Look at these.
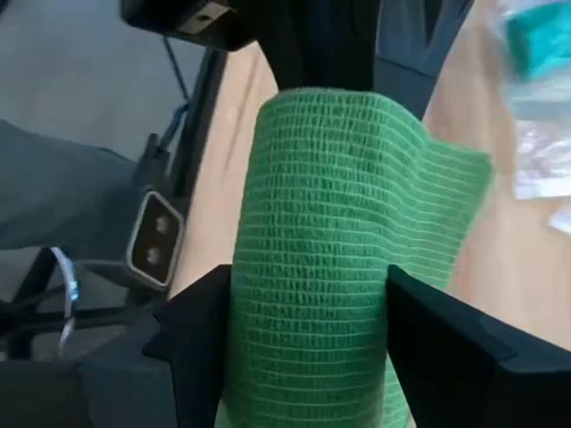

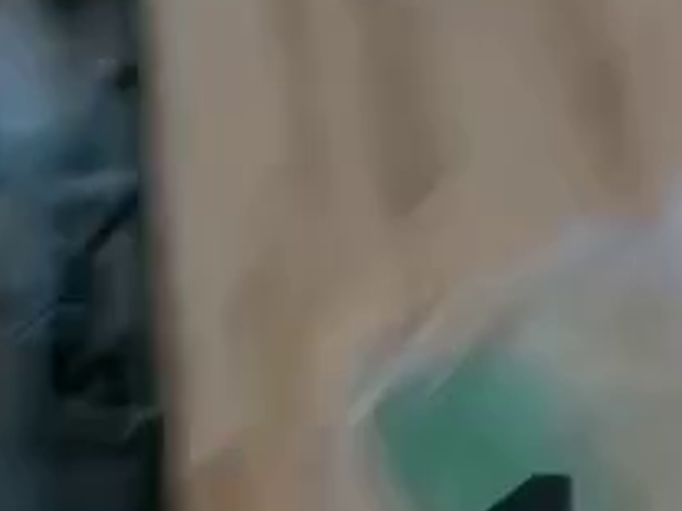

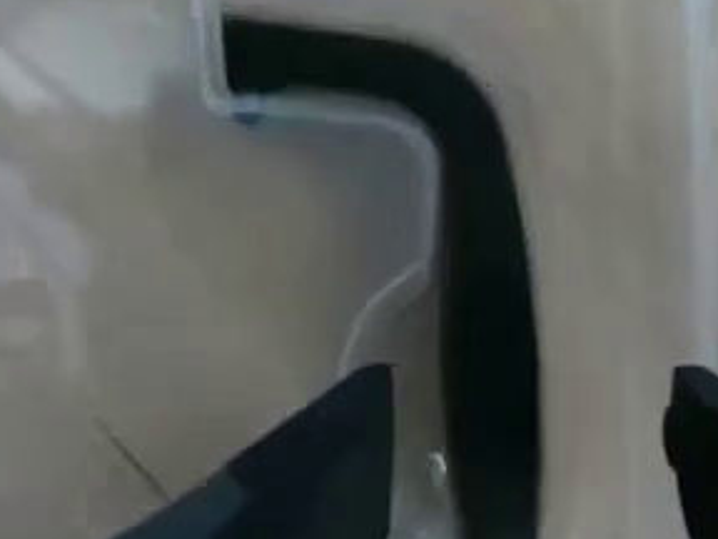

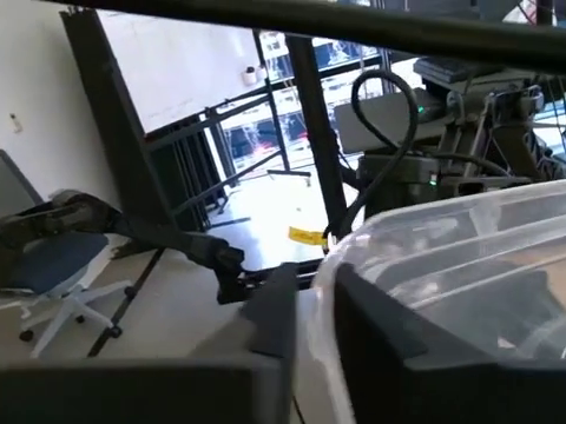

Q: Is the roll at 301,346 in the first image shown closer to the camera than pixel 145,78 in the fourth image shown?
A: Yes.
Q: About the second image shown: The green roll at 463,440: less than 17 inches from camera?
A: Yes.
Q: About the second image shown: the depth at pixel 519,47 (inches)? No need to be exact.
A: Roughly 13 inches.
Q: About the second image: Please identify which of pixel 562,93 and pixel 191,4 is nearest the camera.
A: Pixel 562,93.
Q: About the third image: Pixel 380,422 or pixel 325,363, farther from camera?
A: Pixel 325,363.
